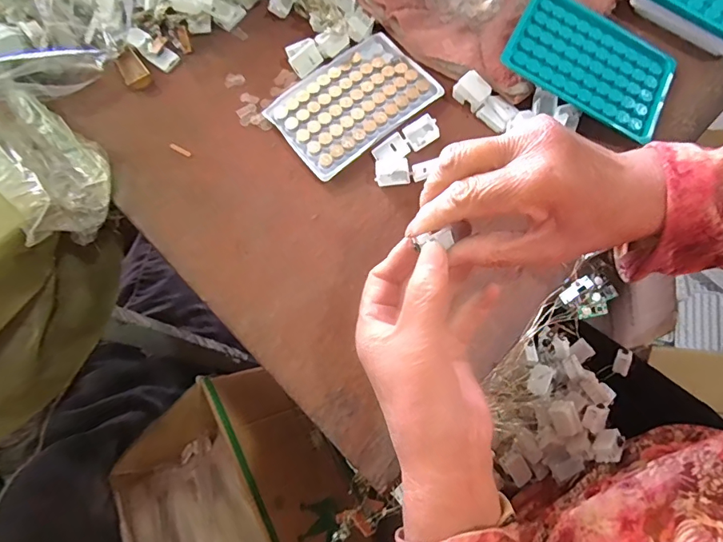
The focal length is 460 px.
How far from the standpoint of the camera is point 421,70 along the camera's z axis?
390 mm

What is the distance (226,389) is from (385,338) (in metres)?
0.40

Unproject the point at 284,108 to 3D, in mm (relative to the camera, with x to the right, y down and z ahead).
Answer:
(-64, -138, 399)

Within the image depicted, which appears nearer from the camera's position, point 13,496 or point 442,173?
point 442,173

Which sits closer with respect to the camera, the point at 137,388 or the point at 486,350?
the point at 486,350

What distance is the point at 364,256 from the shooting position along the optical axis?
352 mm

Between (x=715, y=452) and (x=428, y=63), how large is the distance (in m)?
0.35

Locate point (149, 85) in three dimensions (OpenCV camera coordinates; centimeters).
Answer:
(-19.4, -17.1, 44.7)

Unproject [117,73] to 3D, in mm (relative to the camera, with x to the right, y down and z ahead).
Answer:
(-224, -183, 454)

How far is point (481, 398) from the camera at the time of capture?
253 mm

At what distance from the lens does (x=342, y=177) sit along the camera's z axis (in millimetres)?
378

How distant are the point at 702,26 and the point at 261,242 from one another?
1.307 feet

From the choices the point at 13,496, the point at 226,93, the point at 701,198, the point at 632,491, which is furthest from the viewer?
the point at 13,496

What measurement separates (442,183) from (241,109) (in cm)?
25.7

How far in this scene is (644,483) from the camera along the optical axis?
0.892 ft

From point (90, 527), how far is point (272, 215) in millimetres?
599

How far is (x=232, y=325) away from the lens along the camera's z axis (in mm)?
354

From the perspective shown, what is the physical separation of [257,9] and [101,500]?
687 millimetres

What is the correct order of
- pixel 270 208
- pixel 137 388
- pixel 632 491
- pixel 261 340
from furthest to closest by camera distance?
pixel 137 388, pixel 270 208, pixel 261 340, pixel 632 491

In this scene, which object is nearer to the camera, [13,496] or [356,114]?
[356,114]

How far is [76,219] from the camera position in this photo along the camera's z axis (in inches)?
15.30

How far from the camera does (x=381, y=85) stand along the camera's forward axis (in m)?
0.39

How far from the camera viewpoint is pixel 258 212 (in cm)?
38.5
